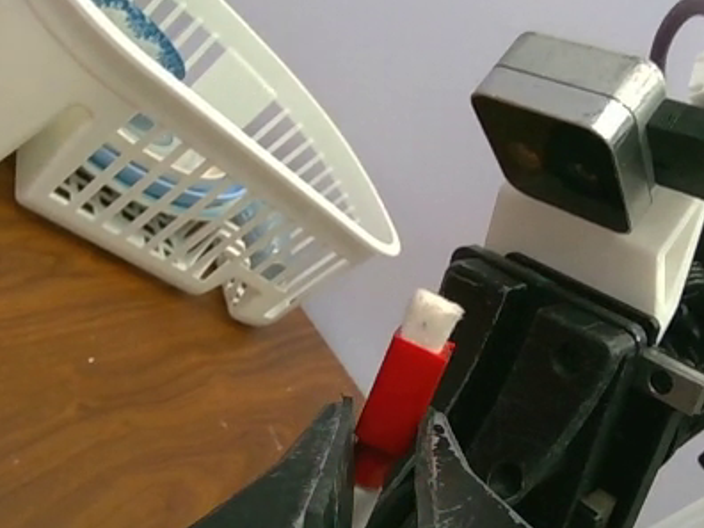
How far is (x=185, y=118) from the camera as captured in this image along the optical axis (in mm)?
487

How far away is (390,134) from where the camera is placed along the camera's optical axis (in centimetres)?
86.3

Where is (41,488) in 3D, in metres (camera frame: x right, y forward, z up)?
(-0.168, 0.386, -0.122)

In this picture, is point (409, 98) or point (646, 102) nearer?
point (646, 102)

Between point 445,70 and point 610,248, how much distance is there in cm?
70.2

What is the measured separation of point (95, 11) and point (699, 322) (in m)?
0.382

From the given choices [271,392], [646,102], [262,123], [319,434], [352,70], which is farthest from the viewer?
[352,70]

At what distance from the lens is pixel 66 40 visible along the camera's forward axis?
1.473ft

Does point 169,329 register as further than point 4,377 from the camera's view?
Yes

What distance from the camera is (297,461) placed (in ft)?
0.357

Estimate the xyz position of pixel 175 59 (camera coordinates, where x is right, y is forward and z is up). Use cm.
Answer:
(-15.3, 63.8, 17.8)

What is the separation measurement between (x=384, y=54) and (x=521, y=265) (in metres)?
0.725

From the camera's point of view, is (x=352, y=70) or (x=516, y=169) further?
(x=352, y=70)

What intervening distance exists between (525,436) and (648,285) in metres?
0.050

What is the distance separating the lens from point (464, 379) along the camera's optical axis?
17.6 cm

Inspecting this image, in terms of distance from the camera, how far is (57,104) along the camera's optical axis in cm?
47.4

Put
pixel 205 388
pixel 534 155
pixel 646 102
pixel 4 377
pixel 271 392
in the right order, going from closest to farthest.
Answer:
1. pixel 646 102
2. pixel 534 155
3. pixel 4 377
4. pixel 205 388
5. pixel 271 392

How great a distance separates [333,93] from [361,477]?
792mm

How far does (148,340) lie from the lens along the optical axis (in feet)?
1.811

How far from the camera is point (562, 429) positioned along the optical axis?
0.515ft

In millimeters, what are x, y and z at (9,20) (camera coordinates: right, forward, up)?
(-211, 463, 151)

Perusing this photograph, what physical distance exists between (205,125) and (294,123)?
333 mm

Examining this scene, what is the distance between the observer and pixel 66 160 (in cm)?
50.3
